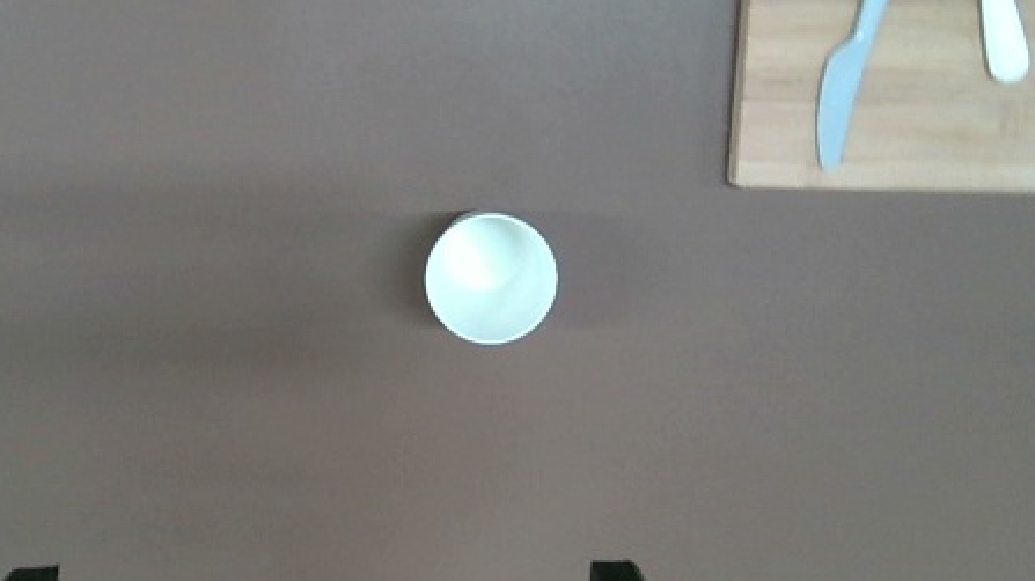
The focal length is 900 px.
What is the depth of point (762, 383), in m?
0.602
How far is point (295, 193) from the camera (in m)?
0.593
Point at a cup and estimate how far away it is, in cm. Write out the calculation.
Position in the image: (489, 269)
Endpoints: (427, 277), (556, 277)
Size in the image = 556 - 427 = 129 px
Physical size: about 8.1 cm
Distance = focal length * physical size / size in the image = 900 * 8.1 / 129 = 56.5 cm
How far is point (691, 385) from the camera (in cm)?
60.4
